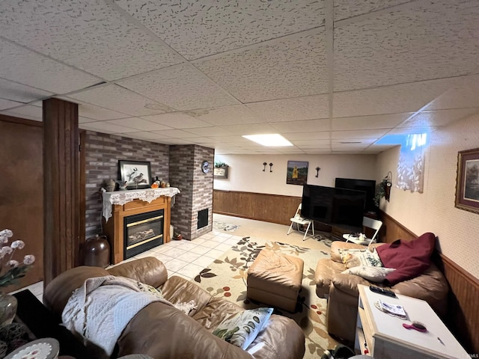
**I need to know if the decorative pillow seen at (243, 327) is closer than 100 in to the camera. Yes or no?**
Yes.

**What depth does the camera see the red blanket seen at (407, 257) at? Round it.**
226 cm.

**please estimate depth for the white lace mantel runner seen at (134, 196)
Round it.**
349 cm.

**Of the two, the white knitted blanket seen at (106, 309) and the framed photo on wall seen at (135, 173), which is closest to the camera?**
The white knitted blanket.

